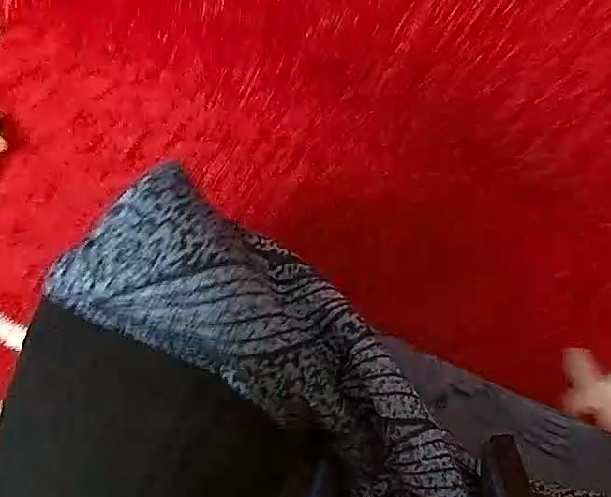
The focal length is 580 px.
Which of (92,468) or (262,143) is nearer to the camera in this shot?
(92,468)

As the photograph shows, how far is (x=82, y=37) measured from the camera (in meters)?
0.23

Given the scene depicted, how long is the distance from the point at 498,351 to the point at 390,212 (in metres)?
0.07

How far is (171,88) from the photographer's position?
0.770 feet

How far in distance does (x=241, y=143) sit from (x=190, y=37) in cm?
5.0

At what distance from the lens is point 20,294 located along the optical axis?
187 mm

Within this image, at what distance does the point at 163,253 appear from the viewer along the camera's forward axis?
0.403 ft

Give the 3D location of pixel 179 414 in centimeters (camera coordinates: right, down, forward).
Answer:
(-3.0, 3.7, 12.7)

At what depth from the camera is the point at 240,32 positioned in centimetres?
21.5

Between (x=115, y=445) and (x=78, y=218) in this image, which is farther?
(x=78, y=218)

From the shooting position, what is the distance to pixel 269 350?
0.413 feet

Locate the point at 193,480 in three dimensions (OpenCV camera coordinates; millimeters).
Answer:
(-27, 51, 122)

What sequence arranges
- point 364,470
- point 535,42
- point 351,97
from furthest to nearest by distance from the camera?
point 351,97 → point 535,42 → point 364,470

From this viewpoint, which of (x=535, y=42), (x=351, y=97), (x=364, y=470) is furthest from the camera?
(x=351, y=97)

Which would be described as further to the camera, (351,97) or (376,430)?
(351,97)

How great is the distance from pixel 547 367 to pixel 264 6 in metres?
0.18

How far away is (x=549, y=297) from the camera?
0.24m

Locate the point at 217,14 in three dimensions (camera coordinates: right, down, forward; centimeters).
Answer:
(-3.7, -9.1, 21.2)

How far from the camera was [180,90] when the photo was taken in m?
0.23

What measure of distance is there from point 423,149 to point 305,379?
5.25 inches

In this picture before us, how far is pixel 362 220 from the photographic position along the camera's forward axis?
0.749ft

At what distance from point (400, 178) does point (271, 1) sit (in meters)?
0.09

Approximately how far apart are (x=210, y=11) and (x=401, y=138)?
92mm
